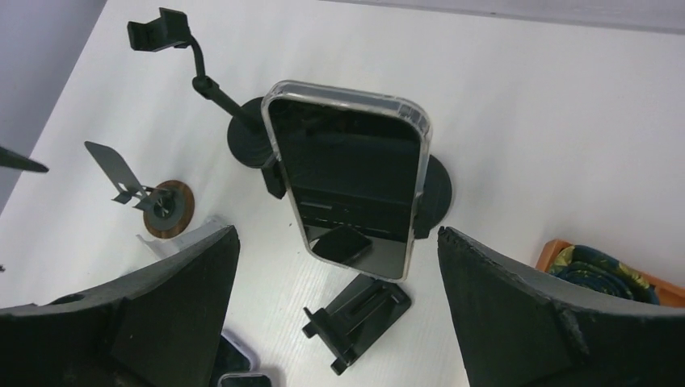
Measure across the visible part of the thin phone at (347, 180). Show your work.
Actual size ~ 7.4 cm
Opposite edges: (281, 169), (421, 194)
Size in the image = sqrt((421 - 281)**2 + (194 - 169)**2) = 142 px
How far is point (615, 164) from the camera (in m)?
0.392
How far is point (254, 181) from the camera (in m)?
0.521
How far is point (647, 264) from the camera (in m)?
0.362
